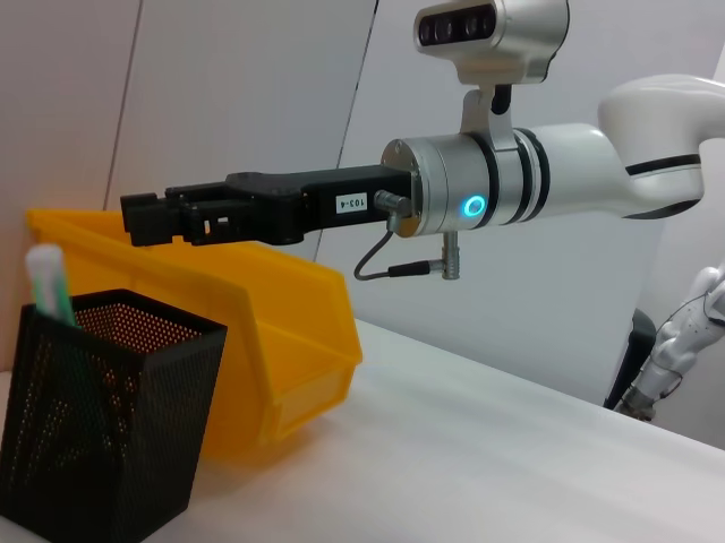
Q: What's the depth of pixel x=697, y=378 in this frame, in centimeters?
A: 231.7 centimeters.
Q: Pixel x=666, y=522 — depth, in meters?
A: 0.538 meters.
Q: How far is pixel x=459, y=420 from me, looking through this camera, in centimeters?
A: 63.8 centimeters.
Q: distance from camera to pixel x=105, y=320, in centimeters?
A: 38.6 centimeters.
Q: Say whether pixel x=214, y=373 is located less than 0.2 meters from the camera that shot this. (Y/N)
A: N.
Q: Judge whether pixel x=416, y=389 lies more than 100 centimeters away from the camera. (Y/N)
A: N.
